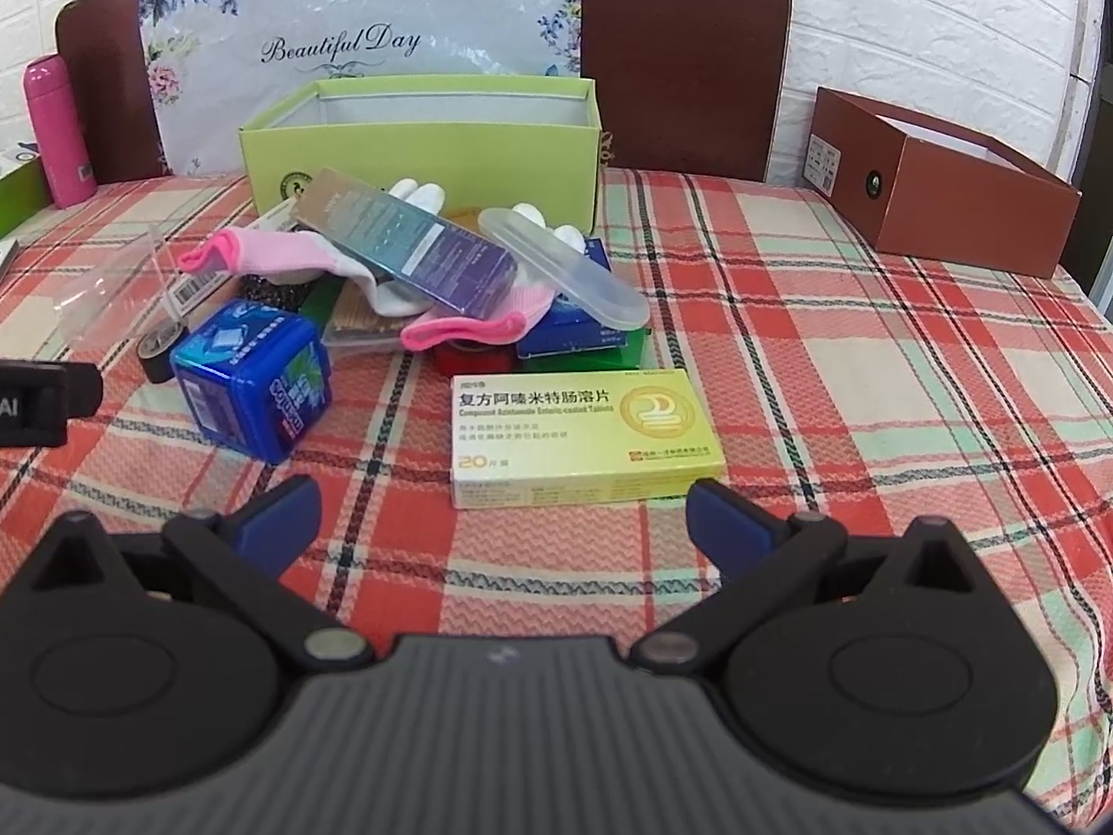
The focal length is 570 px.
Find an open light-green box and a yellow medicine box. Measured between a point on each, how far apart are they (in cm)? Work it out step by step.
Open light-green box: at (423, 159), depth ≈ 39.0 cm
Yellow medicine box: at (583, 435), depth ≈ 24.4 cm
Difference in the image plane ≈ 19.4 cm
Depth difference = 39.0 - 24.4 = 14.6 cm
Straight-line distance = sqrt(difference in the image plane^2 + depth difference^2) = sqrt(19.4^2 + 14.6^2) = 24.3 cm
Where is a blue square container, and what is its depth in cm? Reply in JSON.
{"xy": [254, 379], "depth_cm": 22.3}
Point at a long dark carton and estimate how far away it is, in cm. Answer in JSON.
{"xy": [408, 247], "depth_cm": 29.0}
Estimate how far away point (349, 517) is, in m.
0.228
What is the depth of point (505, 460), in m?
0.232
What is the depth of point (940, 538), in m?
0.069
